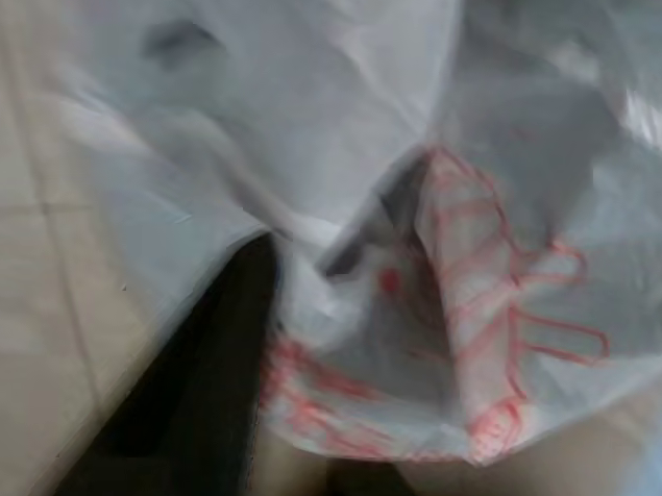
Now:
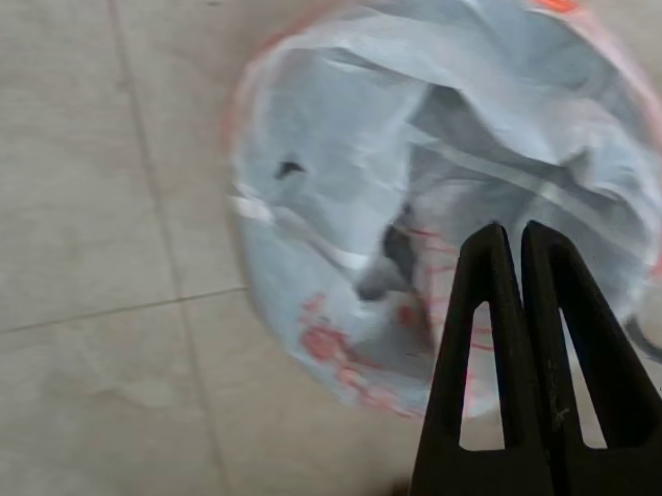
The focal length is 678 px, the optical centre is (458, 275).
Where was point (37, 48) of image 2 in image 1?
out of view
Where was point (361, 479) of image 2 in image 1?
[291, 446]
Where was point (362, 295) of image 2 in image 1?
[328, 272]
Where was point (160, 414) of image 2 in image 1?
[15, 362]
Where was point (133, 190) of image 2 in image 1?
out of view
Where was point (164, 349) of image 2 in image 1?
[20, 277]
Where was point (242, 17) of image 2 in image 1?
out of view
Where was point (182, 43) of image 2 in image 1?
out of view
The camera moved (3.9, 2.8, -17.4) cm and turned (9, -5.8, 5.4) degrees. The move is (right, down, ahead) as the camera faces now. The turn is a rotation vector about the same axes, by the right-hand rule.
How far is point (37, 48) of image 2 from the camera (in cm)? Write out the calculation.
Same point in image 1: out of view, so can't triangulate
Depth by eye ≈ 53.6 cm
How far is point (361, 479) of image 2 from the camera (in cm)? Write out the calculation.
Same point in image 1: (291, 446)
Lens distortion: small
Without the rotation = (291, 446) rotated by (-9, 5.8, -5.4) degrees = (378, 573)
Parallax in y = 573 − 479 = 94 px
Pixels from centre = 573 − 275 = 298 px
Depth = (focal length × move down − pixels from centre × move ahead) ÷ parallax = (678 × 2.8 − 298 × (-17.4)) ÷ 94 = (1898.4 − (-5185.2)) ÷ 94 = 7083.6 ÷ 94 = 75.4 cm
